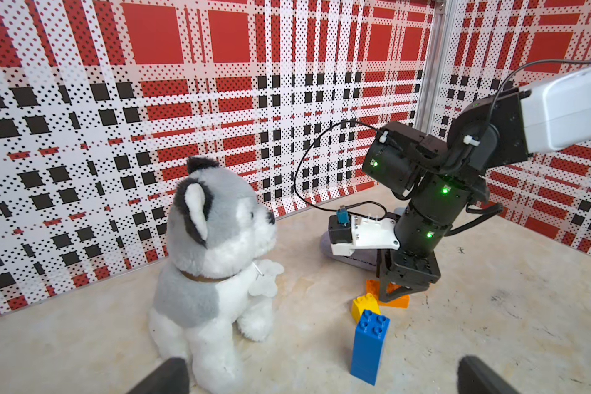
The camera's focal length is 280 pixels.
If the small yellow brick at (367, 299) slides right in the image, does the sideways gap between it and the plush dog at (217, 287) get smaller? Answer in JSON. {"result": "no"}
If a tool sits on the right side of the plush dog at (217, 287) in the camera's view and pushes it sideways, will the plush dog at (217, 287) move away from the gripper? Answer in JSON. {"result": "yes"}
